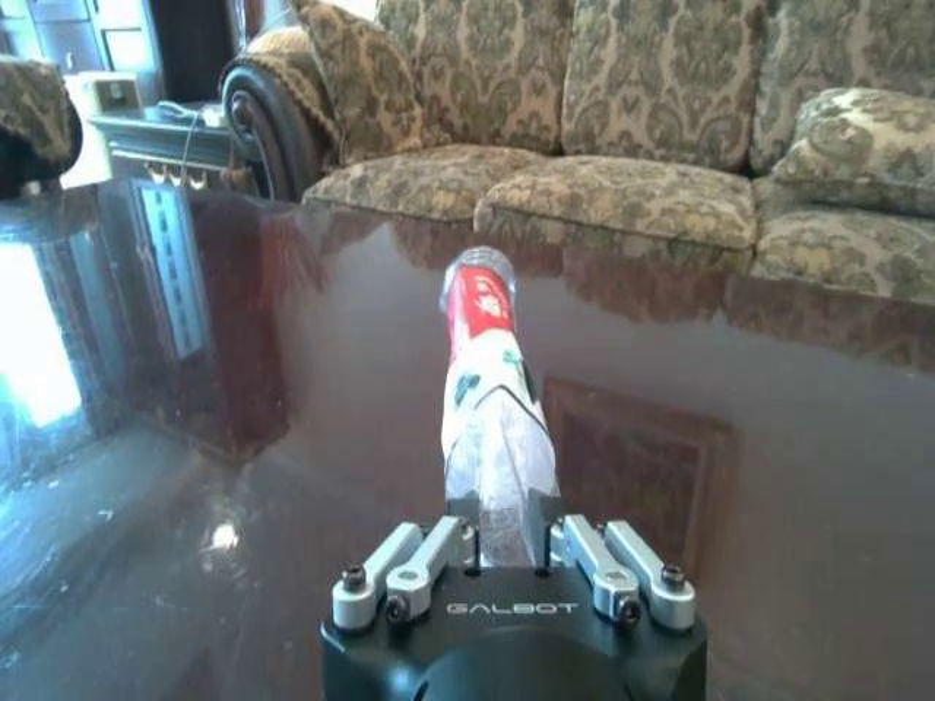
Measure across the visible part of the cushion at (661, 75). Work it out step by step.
True size ≈ 52.2 cm
Opposite edges: (569, 66), (755, 86)
Size in pixels = √((755 - 569)² + (86 - 66)²) = 187 px
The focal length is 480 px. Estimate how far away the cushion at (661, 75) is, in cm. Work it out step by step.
Depth = focal length · true size / size in pixels = 480 · 52.2 / 187 = 134.0 cm
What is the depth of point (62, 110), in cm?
119.3
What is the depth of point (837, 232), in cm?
84.3
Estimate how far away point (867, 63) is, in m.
1.140
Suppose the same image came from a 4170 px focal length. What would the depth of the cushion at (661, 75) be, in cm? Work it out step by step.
Depth = focal length · true size / size in pixels = 4170 · 52.2 / 187 = 1164.0 cm
